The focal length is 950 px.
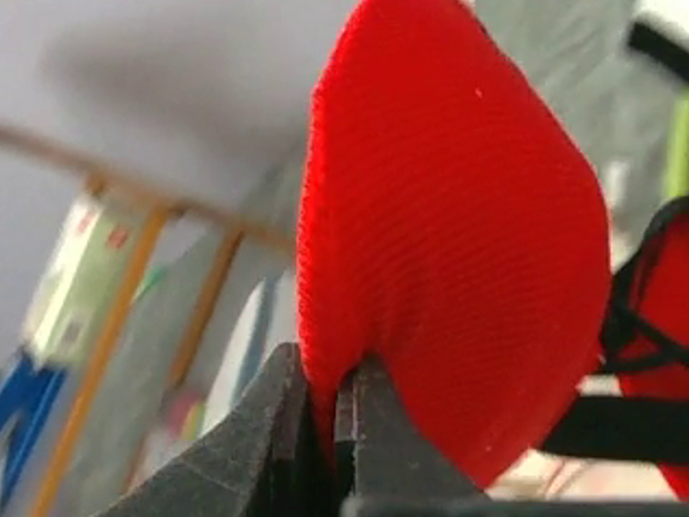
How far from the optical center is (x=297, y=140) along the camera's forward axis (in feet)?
2.791

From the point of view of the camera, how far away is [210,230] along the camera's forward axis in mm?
885

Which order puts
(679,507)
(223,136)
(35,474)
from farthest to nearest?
(223,136) > (35,474) > (679,507)

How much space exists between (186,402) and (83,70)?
28.5cm

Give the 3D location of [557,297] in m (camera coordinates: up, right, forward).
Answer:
(-0.007, 0.036, 0.161)

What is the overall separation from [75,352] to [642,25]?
0.448 m

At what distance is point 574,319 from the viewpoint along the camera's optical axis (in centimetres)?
16.7

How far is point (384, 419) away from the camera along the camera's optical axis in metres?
0.111

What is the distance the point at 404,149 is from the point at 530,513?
11.0 centimetres

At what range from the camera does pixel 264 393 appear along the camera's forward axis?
123 millimetres

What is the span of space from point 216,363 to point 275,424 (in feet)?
2.405

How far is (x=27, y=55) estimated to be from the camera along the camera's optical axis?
0.737 meters

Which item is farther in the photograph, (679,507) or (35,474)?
(35,474)

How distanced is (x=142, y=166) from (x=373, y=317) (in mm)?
749

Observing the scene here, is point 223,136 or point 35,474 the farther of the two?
point 223,136

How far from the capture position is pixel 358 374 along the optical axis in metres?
0.130

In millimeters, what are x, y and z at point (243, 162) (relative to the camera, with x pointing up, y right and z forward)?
(87, -92, 864)

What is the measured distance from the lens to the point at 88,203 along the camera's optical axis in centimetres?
67.6

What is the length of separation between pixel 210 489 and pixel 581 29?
0.572 meters

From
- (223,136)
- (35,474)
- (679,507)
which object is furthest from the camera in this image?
(223,136)

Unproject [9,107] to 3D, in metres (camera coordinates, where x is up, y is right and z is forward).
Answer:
(0.122, -0.272, 0.777)

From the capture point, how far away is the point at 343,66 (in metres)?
0.142
